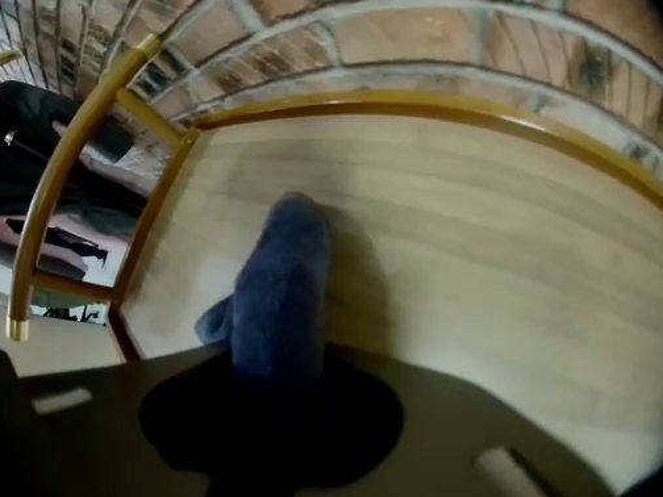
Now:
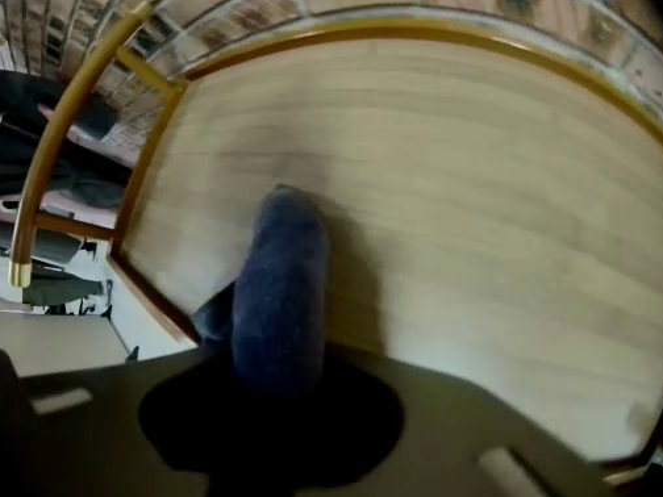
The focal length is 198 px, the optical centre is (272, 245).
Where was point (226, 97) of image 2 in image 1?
[236, 169]
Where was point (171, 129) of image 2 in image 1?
[176, 189]
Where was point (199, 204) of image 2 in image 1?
[198, 307]
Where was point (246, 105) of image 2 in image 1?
[258, 190]
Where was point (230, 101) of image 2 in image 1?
[240, 177]
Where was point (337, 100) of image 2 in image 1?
[372, 218]
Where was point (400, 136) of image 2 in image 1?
[445, 296]
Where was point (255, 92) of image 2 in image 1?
[270, 173]
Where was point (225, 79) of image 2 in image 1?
[237, 140]
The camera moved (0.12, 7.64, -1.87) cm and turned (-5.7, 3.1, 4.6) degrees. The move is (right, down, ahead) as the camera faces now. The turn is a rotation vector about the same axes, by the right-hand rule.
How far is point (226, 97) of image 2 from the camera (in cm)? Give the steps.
In image 1: (236, 169)
Lens distortion: too large to triangulate
Depth by eye ~ 18.5 cm
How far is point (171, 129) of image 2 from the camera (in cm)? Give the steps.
In image 1: (176, 189)
Lens distortion: too large to triangulate
Depth by eye ~ 22.9 cm
